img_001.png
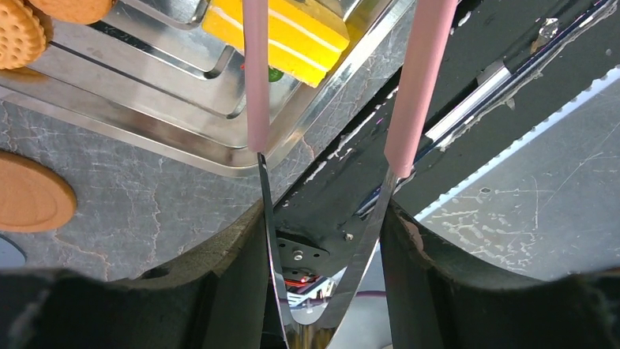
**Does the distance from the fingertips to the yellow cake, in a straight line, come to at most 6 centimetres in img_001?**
Nope.

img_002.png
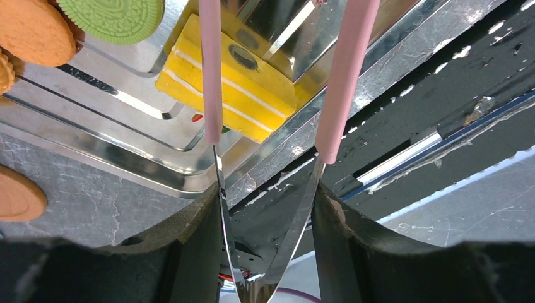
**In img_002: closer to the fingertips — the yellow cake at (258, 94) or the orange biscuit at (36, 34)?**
The yellow cake.

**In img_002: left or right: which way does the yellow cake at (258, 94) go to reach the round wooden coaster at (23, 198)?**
Left.

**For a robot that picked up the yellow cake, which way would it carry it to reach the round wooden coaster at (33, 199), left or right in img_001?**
Left.

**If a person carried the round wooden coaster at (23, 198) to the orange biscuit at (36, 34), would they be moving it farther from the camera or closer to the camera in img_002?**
Closer.

